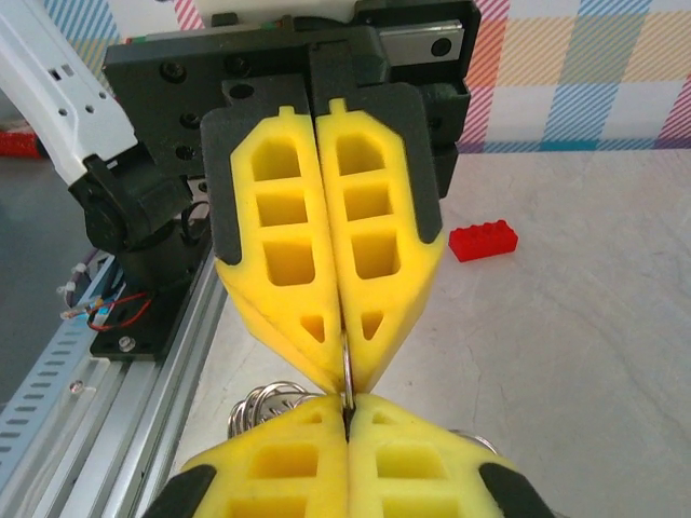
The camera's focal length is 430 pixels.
### Could you figure out which of the spot at pixel (x=59, y=419) and the spot at pixel (x=414, y=276) is farther away?
The spot at pixel (x=59, y=419)

### What depth does the camera see the spot at pixel (x=488, y=234) at?
Around 0.443 meters

### how about the spot at pixel (x=140, y=186), is it farther than 0.2 meters from the camera
Yes

